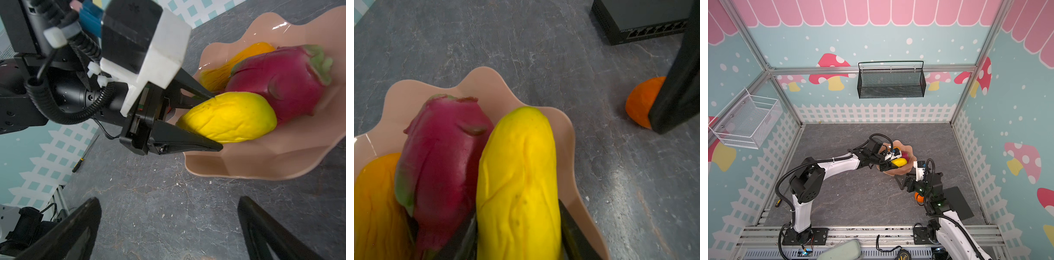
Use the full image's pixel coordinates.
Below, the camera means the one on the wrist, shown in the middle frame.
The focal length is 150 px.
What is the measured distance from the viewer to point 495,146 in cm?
7.8

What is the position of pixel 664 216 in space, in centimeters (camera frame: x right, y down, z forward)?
(14.2, 8.3, 16.3)

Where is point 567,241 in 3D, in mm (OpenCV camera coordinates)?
(18, 48, 70)

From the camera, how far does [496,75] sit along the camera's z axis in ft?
0.502

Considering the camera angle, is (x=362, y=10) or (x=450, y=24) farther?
(x=362, y=10)

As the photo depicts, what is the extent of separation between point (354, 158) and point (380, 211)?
0.069m

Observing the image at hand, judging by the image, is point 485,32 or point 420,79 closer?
point 420,79

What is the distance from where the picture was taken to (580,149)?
0.190m

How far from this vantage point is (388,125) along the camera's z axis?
153 mm

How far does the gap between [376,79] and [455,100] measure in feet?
0.820

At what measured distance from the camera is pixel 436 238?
104 mm

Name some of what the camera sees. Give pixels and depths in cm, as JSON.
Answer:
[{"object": "orange-yellow oblong fruit", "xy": [375, 203], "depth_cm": 11.3}, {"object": "dragon fruit", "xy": [442, 157], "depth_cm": 9.9}]

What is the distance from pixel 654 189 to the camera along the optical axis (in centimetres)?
17.2

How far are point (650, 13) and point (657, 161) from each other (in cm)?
22.6

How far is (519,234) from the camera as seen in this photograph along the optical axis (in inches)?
2.49

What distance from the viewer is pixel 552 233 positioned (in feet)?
0.227

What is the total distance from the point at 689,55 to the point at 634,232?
15.7 cm
